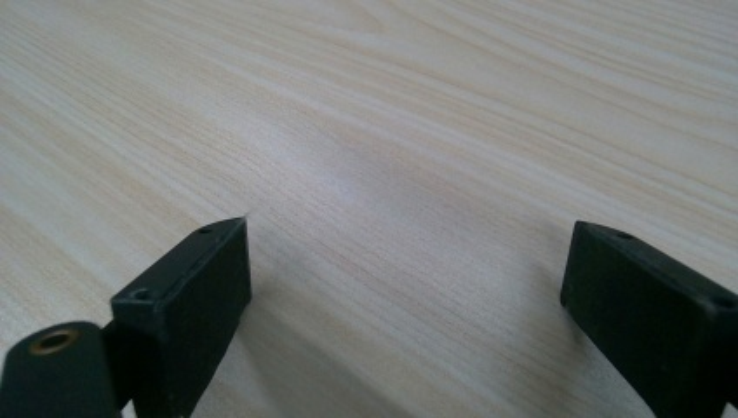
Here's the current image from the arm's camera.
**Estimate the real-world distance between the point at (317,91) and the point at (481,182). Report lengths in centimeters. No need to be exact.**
7cm.

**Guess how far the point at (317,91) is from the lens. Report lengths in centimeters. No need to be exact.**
14cm.

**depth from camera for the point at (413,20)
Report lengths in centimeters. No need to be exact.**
16cm.

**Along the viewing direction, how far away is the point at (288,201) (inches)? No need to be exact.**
5in.

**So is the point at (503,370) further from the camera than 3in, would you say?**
Yep.

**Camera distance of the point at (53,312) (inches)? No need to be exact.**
4in.

